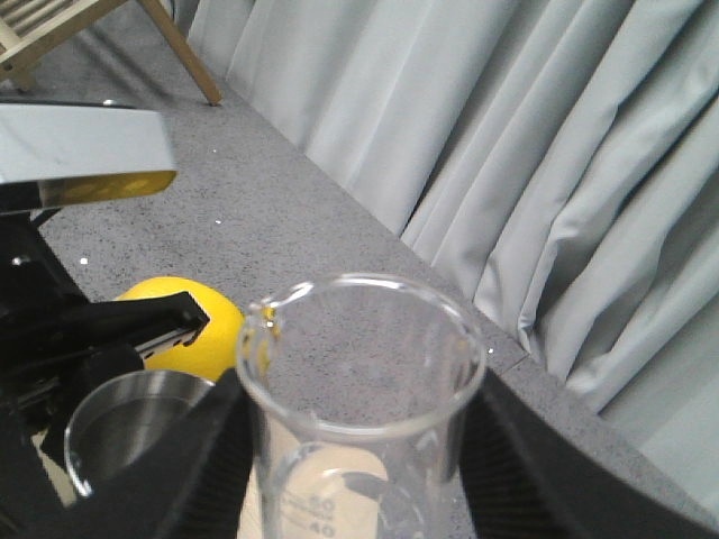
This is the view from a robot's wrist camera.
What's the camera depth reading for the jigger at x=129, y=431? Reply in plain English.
The distance between the lens and the jigger at x=129, y=431 is 6 inches.

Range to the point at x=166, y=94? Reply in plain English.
Seen from the camera, the point at x=166, y=94 lies at a depth of 28 inches.

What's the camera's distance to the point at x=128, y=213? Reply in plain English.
Judging by eye, the point at x=128, y=213 is 19 inches from the camera.

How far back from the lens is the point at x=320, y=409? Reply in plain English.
From where the picture was taken, the point at x=320, y=409 is about 5 inches away.

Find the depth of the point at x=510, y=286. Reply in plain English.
The point at x=510, y=286 lies at roughly 23 inches from the camera.

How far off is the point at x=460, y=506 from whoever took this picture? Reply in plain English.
The point at x=460, y=506 has a depth from the camera of 15 inches.

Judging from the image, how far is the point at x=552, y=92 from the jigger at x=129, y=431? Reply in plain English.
The point at x=552, y=92 and the jigger at x=129, y=431 sit about 19 inches from each other.

